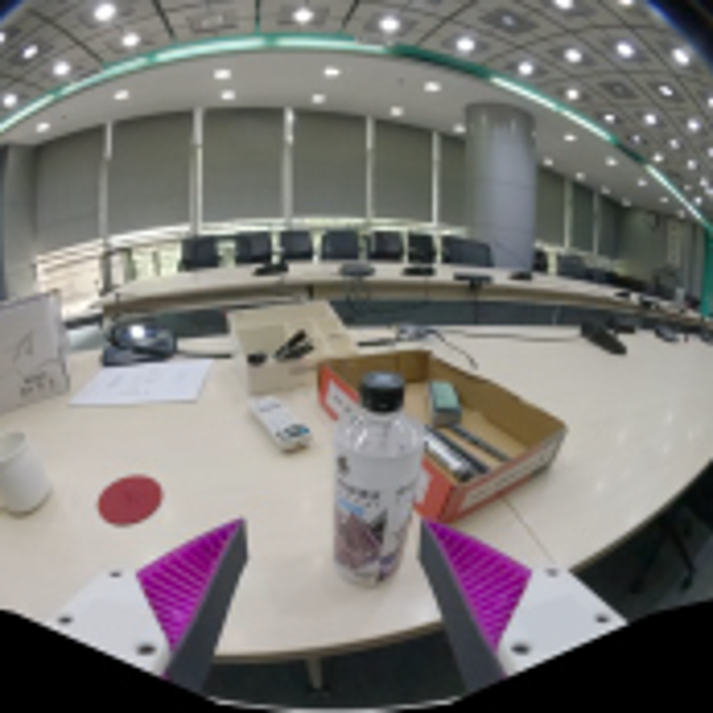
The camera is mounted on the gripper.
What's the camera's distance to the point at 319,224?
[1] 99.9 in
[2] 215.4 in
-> [2]
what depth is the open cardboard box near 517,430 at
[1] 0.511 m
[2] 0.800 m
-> [1]
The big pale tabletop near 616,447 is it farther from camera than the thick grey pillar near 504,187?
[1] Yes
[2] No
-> [2]
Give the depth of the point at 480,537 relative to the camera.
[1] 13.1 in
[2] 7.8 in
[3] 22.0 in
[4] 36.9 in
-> [1]
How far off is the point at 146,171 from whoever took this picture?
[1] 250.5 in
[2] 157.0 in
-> [2]
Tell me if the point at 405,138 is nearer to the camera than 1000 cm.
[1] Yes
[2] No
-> [1]
